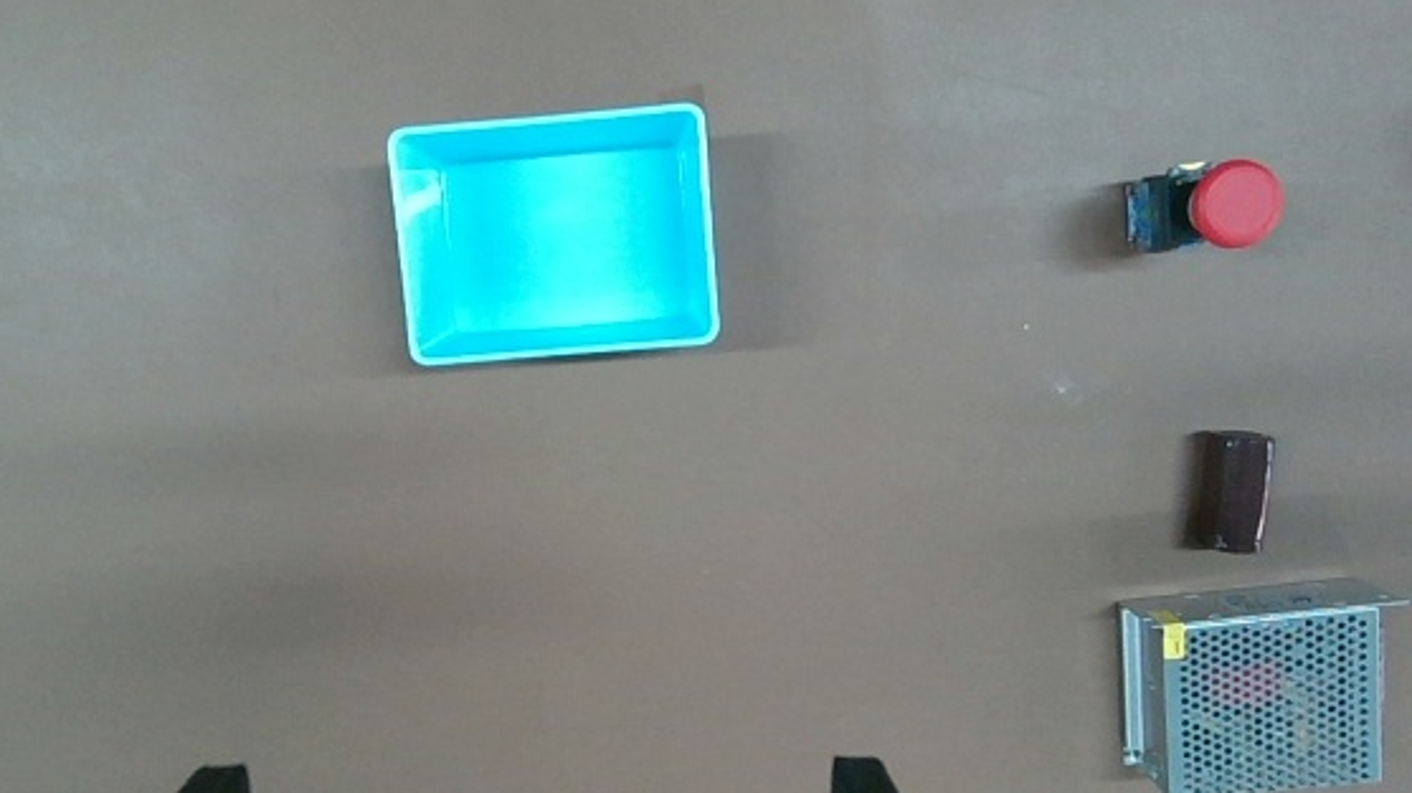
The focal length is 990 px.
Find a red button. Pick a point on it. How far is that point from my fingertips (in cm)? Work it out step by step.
Where the fingertips would meet: at (547, 785), depth ≈ 16.4 cm
Red button: at (1235, 211), depth ≈ 43.1 cm
Forward = object depth − fingertip depth = 43.1 − 16.4 = 26.7 cm
Right of the fingertips ≈ 28.8 cm
Down from the fingertips ≈ -15.2 cm
Straight-line distance = √(forward² + right² + down²) = √(26.7² + 28.8² + (-15.2)²) = 42.1 cm
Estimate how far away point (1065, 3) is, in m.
0.494
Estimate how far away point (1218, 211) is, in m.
0.432
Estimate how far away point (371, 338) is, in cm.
52.9
